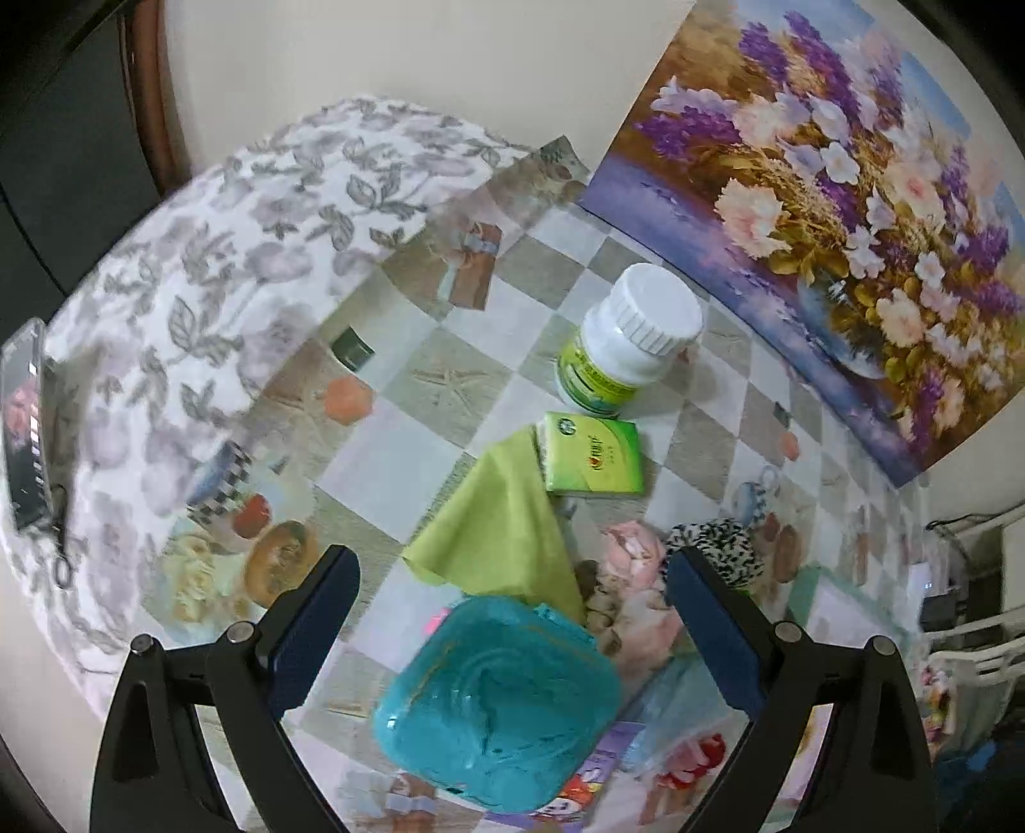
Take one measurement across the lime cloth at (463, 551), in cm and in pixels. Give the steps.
True span ≈ 8.5 cm
Opposite edges: (410, 567), (557, 524)
Apparent span = √((557 - 410)² + (567 - 524)²) = 153 px
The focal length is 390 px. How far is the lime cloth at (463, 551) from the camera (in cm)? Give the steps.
Distance = focal length × true span / apparent span = 390 × 8.5 / 153 = 21.7 cm
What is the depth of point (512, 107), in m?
0.353
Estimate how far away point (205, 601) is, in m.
0.157
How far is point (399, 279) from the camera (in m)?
0.246
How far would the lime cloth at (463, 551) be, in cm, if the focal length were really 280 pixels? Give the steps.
Distance = focal length × true span / apparent span = 280 × 8.5 / 153 = 15.6 cm
